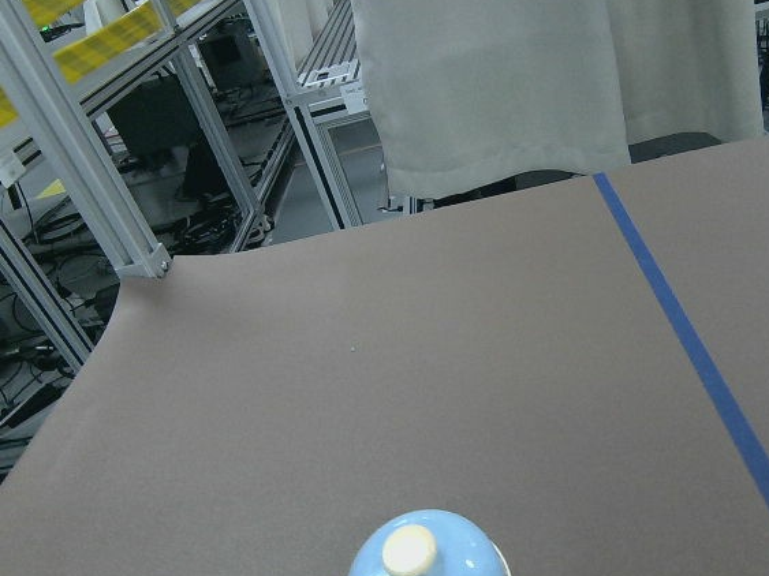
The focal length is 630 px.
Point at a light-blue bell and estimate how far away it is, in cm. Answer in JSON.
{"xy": [426, 550], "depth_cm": 22.3}
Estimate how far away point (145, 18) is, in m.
1.96
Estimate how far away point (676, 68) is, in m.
1.03
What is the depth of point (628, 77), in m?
1.03
